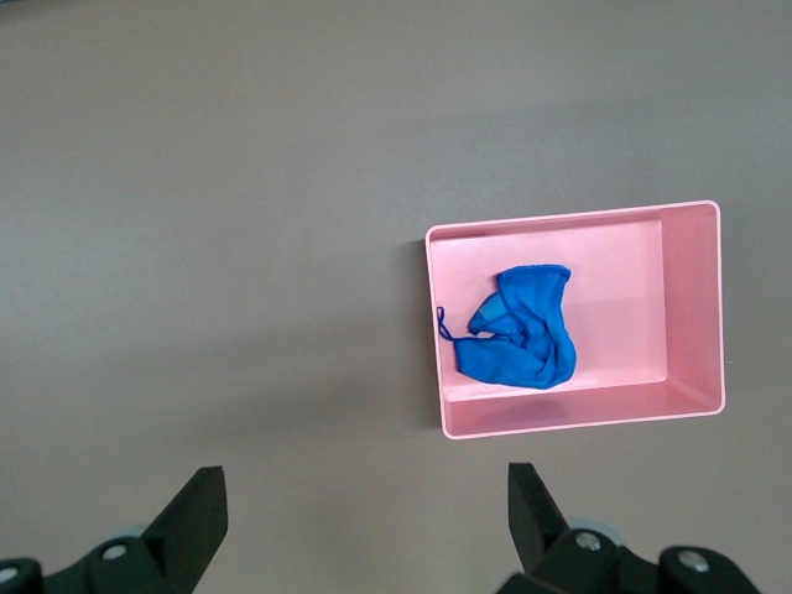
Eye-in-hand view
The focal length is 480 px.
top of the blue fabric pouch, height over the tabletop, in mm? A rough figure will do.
Its top is 32mm up.
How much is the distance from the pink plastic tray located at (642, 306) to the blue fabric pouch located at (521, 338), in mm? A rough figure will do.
168mm or so.
